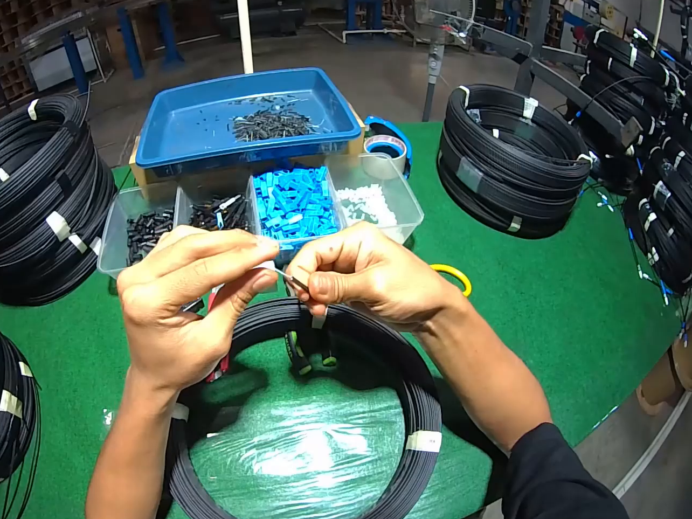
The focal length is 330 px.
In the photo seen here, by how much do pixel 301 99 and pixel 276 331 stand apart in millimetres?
455

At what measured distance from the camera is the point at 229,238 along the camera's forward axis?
18.8 cm

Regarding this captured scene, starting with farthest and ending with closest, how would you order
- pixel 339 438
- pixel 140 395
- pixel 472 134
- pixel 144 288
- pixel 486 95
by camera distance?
pixel 486 95
pixel 472 134
pixel 339 438
pixel 140 395
pixel 144 288

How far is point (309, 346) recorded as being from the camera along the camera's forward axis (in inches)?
15.92

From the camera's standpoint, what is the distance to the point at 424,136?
2.378 feet

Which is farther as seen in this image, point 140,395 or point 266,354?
point 266,354

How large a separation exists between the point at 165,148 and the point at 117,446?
0.473 meters

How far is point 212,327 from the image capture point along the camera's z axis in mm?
184

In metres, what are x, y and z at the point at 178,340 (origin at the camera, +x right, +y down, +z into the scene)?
(-0.095, 0.049, 0.171)

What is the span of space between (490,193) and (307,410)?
0.427 meters

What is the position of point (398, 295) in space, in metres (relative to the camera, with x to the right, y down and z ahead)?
(0.036, 0.024, 0.224)

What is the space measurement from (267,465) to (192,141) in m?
0.503

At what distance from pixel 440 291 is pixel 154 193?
0.548m

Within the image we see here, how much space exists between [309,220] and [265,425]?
278 millimetres

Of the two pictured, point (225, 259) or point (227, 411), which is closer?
point (225, 259)

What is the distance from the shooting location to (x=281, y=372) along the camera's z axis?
14.96 inches

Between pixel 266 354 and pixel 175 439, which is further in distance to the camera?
pixel 266 354

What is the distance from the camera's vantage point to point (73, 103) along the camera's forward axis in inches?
13.17

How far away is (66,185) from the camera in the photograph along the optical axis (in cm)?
32.7

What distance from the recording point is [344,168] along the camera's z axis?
0.591 metres

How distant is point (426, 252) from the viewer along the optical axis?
518 mm

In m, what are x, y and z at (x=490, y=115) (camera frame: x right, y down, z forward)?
(0.329, -0.300, 0.628)

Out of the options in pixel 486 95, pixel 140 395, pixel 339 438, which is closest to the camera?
pixel 140 395
